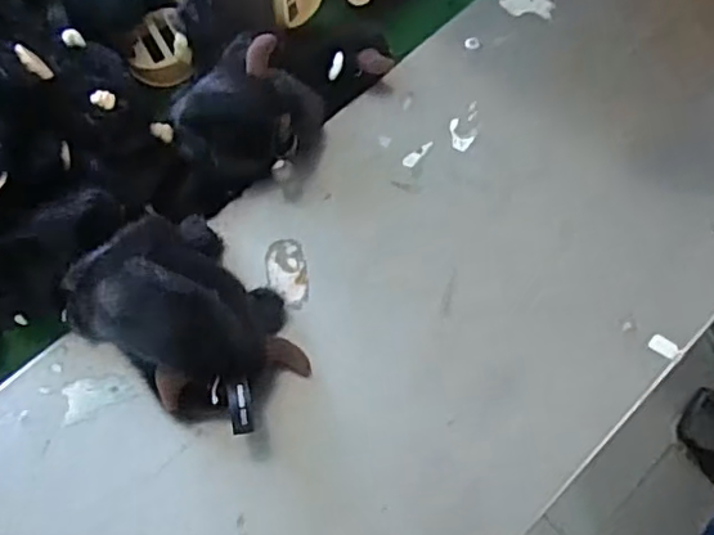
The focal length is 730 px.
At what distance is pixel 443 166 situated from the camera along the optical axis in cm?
44.0

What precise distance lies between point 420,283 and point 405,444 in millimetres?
89

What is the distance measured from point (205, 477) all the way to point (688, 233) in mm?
295

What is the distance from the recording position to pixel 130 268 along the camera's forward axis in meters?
0.363

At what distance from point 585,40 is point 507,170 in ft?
0.384

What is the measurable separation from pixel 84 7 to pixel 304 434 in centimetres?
30.8

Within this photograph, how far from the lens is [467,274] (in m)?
0.411

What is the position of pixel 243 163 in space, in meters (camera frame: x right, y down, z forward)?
(-0.067, -0.061, 0.423)

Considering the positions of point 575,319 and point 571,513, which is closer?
point 575,319

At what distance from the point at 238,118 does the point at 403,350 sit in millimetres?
163

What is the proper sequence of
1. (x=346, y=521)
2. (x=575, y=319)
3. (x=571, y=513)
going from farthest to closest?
1. (x=571, y=513)
2. (x=575, y=319)
3. (x=346, y=521)

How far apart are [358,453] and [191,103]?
0.218 meters

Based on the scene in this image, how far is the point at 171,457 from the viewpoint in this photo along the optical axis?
36.6 cm

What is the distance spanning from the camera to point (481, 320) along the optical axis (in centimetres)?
40.0

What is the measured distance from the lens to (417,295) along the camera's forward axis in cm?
40.6

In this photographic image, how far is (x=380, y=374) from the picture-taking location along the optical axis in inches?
15.23

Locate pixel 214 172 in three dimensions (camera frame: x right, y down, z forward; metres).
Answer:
(-0.085, -0.056, 0.424)

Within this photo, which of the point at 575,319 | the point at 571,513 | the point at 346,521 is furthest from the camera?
the point at 571,513

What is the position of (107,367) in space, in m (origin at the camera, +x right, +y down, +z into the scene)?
(-0.136, 0.054, 0.391)

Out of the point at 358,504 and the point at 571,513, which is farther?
the point at 571,513

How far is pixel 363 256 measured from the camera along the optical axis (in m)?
0.415

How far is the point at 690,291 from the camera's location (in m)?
0.401
